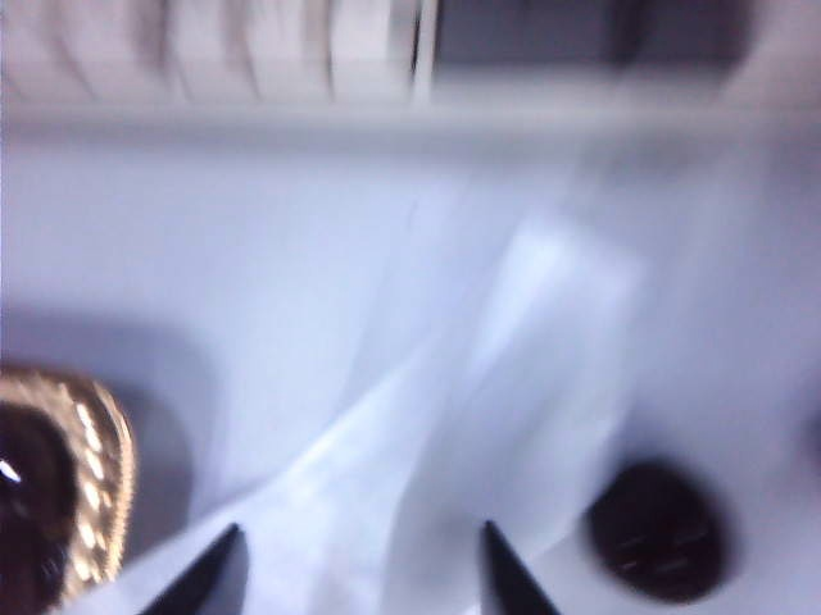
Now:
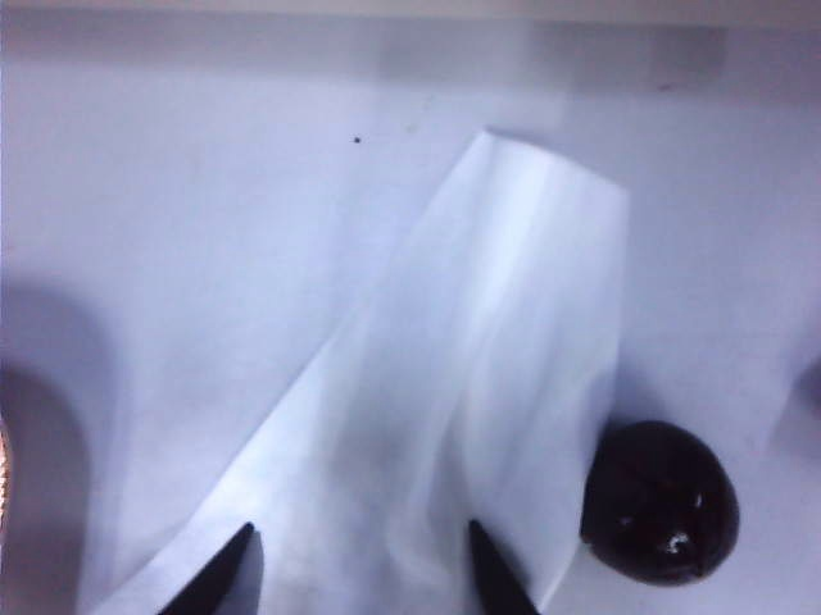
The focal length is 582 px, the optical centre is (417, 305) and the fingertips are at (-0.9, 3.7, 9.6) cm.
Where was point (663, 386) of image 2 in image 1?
[673, 428]
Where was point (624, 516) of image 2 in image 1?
[626, 541]
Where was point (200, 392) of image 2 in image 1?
[279, 413]
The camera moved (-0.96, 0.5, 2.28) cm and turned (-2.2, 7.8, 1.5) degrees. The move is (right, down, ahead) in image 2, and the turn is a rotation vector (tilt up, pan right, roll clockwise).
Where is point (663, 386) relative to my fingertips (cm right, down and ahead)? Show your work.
Match in image 1: (673, 428)
Lens distortion: small
Without the rotation = (673, 428) rotated by (2.2, -7.8, -1.5) degrees = (584, 394)
Shift in x = 584 − 663 = -79 px
Pixels from centre = 584 − 417 = 167 px
Depth = (focal length × move right − pixels from centre × move ahead) ÷ shift = (582 × (-0.96) − 167 × 2.28) ÷ (-79) = (-558.72 − 380.76) ÷ (-79) = -939.48 ÷ (-79) = 11.9 cm
Right of the camera = (x − centre x) × depth ÷ focal length = (663 − 417) × 11.9 ÷ 582 = 5.0 cm
Down from the camera = (y − centre y) × depth ÷ focal length = (386 − 305) × 11.9 ÷ 582 = 1.7 cm
From the fingertips = (right, down, depth) − fingertips = (5.0, 1.7, 11.9) − (-0.9, 3.7, 9.6) = (5.9, -2.0, 2.3) cm
Between the fingers? no
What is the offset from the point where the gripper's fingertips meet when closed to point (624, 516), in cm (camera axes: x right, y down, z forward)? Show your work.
Match in image 1: (626, 541)
Lens distortion: small
Without the rotation = (626, 541) rotated by (2.2, -7.8, -1.5) degrees = (543, 503)
Shift in x = 543 − 624 = -81 px
Pixels from centre = 543 − 417 = 126 px
Depth = (focal length × move right − pixels from centre × move ahead) ÷ shift = (582 × (-0.96) − 126 × 2.28) ÷ (-81) = (-558.72 − 287.28) ÷ (-81) = -846 ÷ (-81) = 10.4 cm
Right of the camera = (x − centre x) × depth ÷ focal length = (624 − 417) × 10.4 ÷ 582 = 3.7 cm
Down from the camera = (y − centre y) × depth ÷ focal length = (516 − 305) × 10.4 ÷ 582 = 3.8 cm
From the fingertips = (right, down, depth) − fingertips = (3.7, 3.8, 10.4) − (-0.9, 3.7, 9.6) = (4.6, 0.1, 0.8) cm
Between the fingers? maybe
